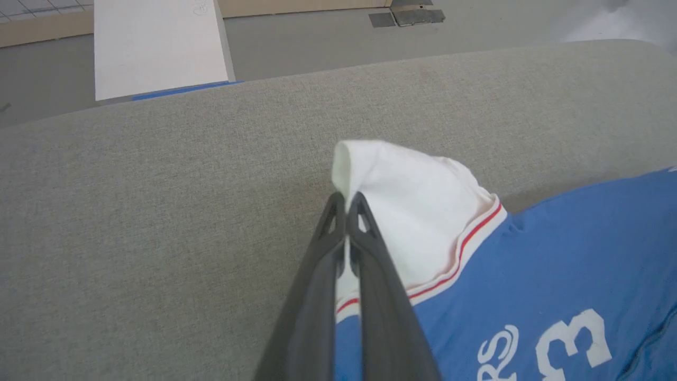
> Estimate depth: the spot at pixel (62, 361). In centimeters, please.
From the viewpoint of this photo, the spot at pixel (62, 361) is 15.7 cm away.
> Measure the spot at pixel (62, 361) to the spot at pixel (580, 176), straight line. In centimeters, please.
The spot at pixel (580, 176) lies at a distance from the spot at pixel (62, 361) of about 46.3 cm.
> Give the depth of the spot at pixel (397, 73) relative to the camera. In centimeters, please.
The spot at pixel (397, 73) lies at roughly 26.3 cm from the camera.
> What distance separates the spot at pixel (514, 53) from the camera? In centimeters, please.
Seen from the camera, the spot at pixel (514, 53) lies at a depth of 29.9 cm.
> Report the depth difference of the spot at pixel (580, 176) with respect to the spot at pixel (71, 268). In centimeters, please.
Compared with the spot at pixel (71, 268), the spot at pixel (580, 176) is farther from the lens by 8.4 cm.
